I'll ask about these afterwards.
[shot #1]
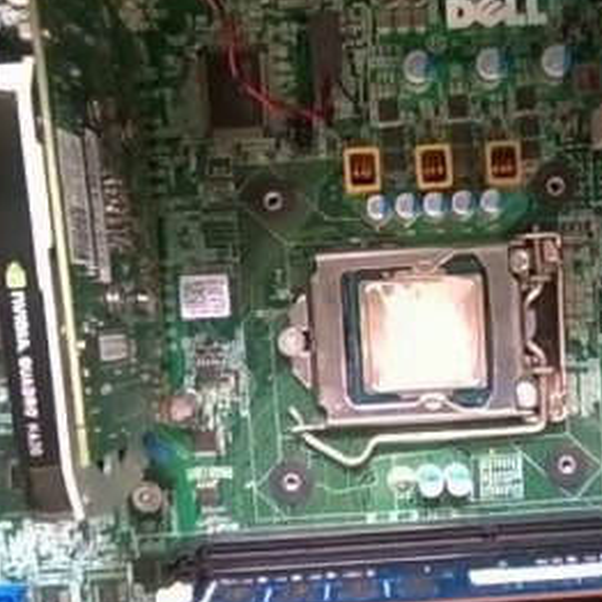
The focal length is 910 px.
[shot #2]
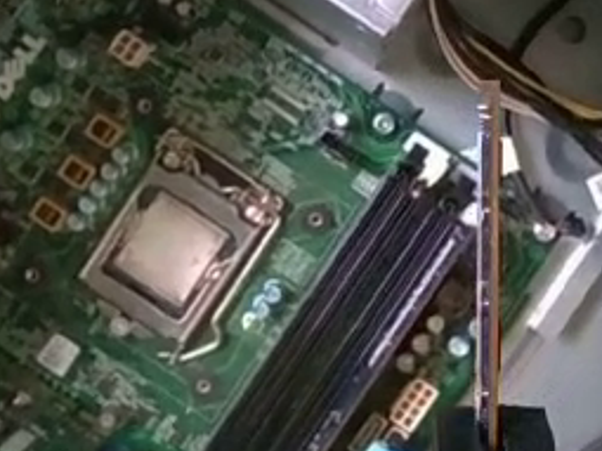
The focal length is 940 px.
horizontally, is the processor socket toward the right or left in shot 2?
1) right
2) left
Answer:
2
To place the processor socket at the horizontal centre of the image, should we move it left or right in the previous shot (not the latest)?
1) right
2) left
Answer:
2
